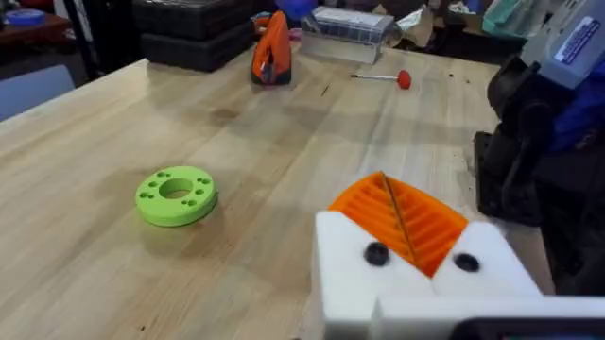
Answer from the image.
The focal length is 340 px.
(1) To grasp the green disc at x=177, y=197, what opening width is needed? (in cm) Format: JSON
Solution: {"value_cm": 8.7}
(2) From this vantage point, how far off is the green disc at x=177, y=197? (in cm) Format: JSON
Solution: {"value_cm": 41.3}
